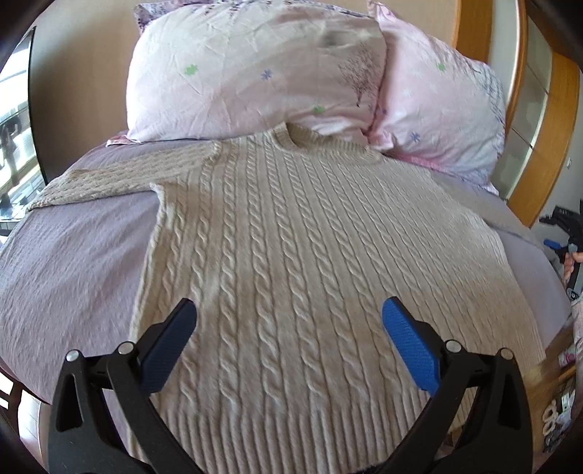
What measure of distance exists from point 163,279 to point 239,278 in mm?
60

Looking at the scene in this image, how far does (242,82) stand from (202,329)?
366mm

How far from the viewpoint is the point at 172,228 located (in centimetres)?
18.5

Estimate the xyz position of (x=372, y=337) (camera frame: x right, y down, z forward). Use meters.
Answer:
(0.058, 0.069, 0.140)

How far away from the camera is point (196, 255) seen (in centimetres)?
17.2

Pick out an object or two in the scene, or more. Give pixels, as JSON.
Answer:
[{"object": "bed", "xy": [69, 263]}, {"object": "beige cable-knit sweater", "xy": [313, 277]}]

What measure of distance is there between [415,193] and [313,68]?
283 mm

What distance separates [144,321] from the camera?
0.118m

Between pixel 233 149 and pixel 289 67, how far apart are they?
0.583ft

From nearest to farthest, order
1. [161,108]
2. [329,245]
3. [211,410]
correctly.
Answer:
[211,410]
[329,245]
[161,108]

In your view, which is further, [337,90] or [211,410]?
[337,90]

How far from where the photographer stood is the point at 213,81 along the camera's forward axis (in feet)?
0.961

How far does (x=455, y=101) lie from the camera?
1.091 feet

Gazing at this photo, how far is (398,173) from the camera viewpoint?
1.238 feet

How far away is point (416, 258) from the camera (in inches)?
8.18

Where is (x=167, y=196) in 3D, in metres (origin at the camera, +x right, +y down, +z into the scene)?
(-0.128, -0.045, 0.207)

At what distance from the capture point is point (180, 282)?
15.2cm

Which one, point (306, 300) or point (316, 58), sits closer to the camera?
point (306, 300)
